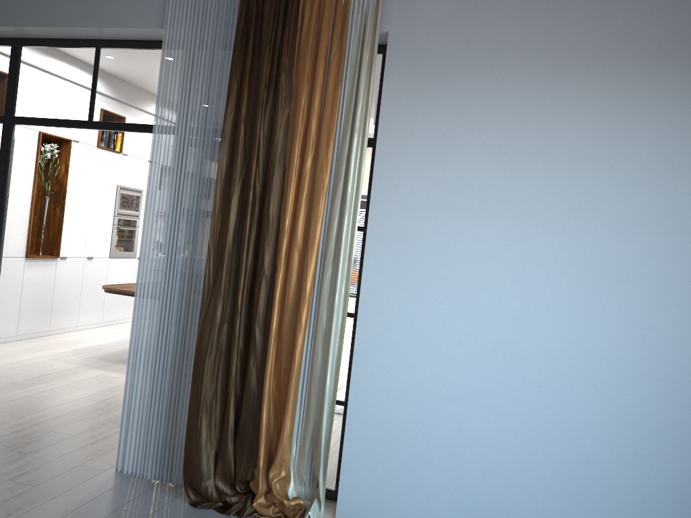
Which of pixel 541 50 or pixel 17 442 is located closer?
pixel 541 50

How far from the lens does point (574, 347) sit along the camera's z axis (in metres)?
2.99

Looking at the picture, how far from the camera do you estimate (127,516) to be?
3.08m

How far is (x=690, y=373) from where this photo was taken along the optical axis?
2.85 metres

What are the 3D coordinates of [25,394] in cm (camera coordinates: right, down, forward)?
(-260, 124, 488)

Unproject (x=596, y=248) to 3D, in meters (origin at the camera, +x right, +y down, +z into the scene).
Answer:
(1.25, 0.03, 2.98)

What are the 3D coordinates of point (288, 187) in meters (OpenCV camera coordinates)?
(-0.31, -0.30, 3.28)

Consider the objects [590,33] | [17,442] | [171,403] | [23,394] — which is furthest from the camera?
[23,394]

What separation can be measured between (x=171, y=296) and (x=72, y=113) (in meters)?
1.56

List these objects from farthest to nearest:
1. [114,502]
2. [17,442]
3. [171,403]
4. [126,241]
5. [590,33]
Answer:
[126,241] > [17,442] > [171,403] > [114,502] > [590,33]

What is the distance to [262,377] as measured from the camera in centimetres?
332

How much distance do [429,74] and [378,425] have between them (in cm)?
192

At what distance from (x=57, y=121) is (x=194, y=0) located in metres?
1.34

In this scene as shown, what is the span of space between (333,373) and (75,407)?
101 inches

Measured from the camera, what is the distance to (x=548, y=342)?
3.03 meters

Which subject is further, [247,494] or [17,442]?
[17,442]

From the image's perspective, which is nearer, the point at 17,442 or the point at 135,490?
the point at 135,490

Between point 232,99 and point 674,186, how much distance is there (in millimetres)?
2339

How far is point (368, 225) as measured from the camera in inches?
130

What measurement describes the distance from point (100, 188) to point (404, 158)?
19.1 feet

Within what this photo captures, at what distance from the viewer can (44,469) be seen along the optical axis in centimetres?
353

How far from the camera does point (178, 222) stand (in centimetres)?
356

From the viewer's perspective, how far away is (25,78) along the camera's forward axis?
13.8 ft
